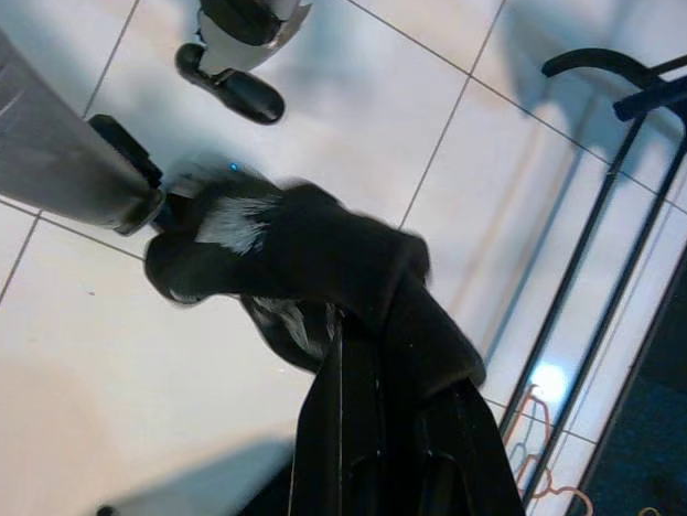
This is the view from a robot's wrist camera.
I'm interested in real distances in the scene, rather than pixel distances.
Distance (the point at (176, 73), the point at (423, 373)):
73.4 centimeters.
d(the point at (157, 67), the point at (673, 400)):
111.0 centimeters.
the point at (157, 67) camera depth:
67.7 centimeters.
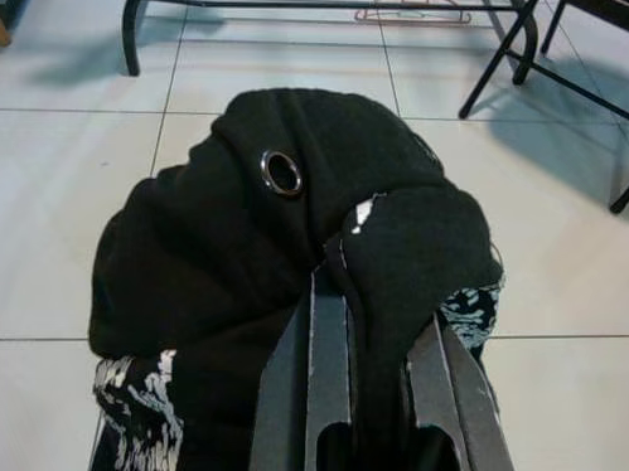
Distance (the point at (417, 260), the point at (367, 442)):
2.9 centimeters.
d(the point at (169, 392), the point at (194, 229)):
3.8 centimeters.
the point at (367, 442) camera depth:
7.6 centimeters.
